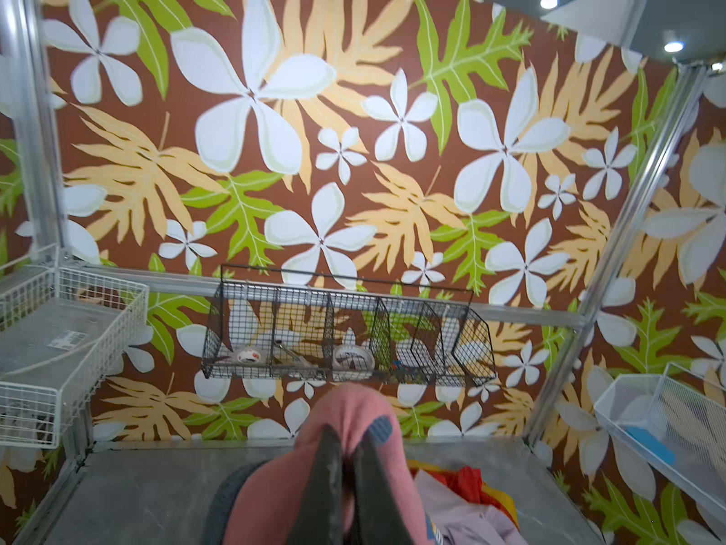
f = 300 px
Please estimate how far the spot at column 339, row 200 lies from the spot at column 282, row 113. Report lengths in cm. Approx. 17.7 cm
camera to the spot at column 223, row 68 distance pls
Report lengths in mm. Approx. 485 mm
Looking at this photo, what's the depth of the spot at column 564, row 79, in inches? Approx. 24.6 in
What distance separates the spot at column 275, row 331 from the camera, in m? Approx. 0.683 m
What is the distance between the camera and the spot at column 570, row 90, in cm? Approx. 63.6 cm
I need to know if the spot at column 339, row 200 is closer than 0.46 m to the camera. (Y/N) N
